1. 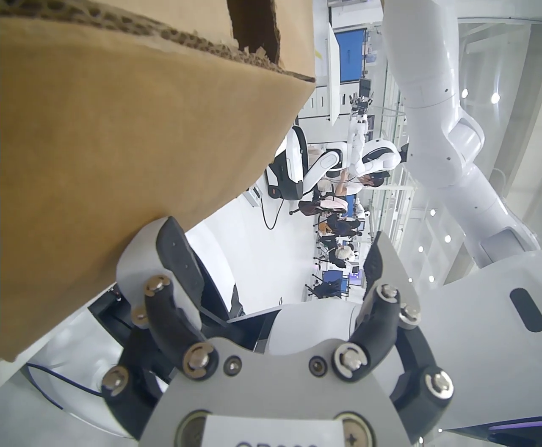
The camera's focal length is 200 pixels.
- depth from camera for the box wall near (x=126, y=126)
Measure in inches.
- Roughly 2.3 in from the viewpoint.
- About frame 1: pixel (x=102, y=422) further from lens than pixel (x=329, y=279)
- No.
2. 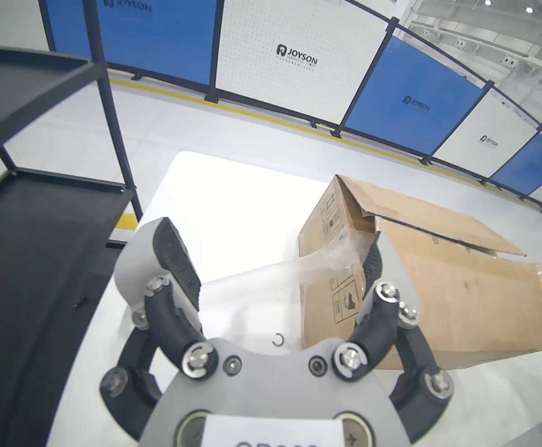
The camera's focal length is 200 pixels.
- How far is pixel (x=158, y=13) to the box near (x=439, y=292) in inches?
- About 101.7 in.
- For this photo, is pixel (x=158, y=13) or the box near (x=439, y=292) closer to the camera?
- The box near (x=439, y=292) is nearer the lens.
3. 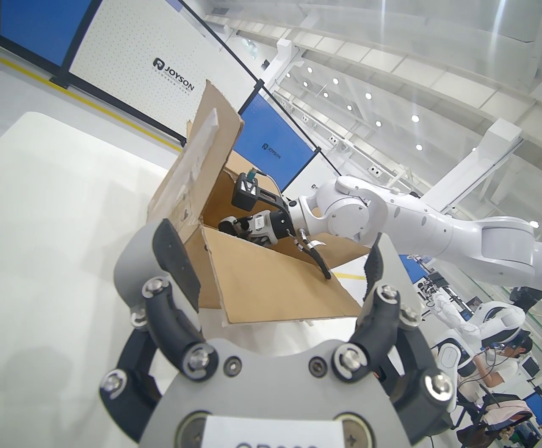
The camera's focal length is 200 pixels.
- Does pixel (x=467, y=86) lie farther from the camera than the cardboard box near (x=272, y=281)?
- Yes.
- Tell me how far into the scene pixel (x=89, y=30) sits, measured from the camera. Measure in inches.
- Roughly 56.3 in.
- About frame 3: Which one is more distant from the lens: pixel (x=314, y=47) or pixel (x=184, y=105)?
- Pixel (x=314, y=47) is the farther one.
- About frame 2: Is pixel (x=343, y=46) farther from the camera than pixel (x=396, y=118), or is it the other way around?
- I'd go with pixel (x=396, y=118).
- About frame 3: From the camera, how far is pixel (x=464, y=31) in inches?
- About 131.9 in from the camera.
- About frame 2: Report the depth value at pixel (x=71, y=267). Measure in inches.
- Around 17.0 in.
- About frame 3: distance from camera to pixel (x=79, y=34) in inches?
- Roughly 55.7 in from the viewpoint.
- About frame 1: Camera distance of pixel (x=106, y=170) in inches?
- It's 2.4 in away.
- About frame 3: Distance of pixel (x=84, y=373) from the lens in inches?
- The camera is 7.4 in from pixel (x=84, y=373).
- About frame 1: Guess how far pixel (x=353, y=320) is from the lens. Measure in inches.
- Around 16.1 in.
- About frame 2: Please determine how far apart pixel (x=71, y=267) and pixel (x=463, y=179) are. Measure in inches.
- Best guess: 173.3 in.
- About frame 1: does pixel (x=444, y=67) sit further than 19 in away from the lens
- No.
